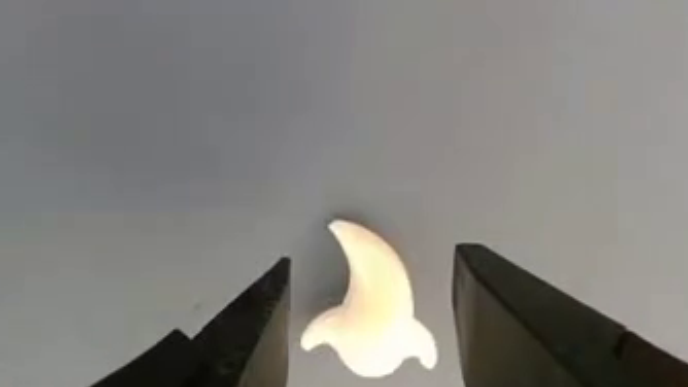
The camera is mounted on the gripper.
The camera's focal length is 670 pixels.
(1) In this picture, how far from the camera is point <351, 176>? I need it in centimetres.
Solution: 13.9 centimetres
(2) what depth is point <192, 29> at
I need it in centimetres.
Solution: 11.3 centimetres
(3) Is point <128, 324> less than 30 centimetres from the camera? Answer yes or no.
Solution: yes
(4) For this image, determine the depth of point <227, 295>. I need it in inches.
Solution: 5.5 inches
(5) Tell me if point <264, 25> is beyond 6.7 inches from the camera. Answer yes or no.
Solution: no
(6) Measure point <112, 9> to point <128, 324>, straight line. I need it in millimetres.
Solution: 64 millimetres
